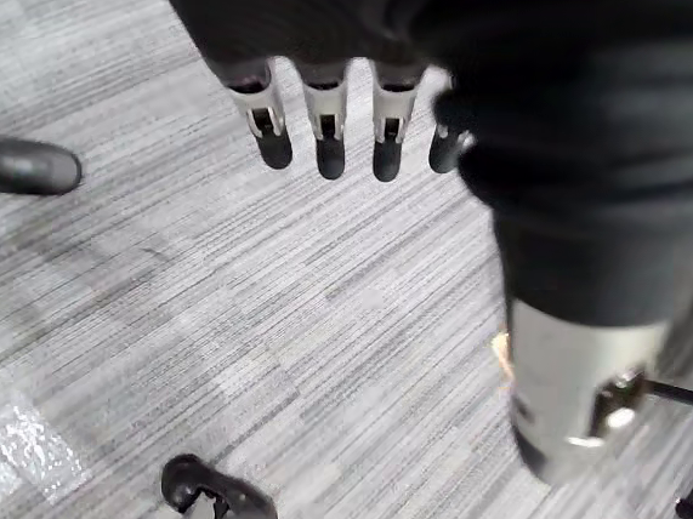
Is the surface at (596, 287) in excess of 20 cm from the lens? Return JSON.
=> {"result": false}
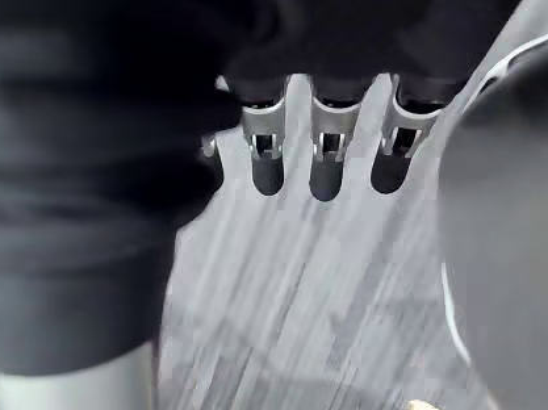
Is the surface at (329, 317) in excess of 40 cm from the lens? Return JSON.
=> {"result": true}
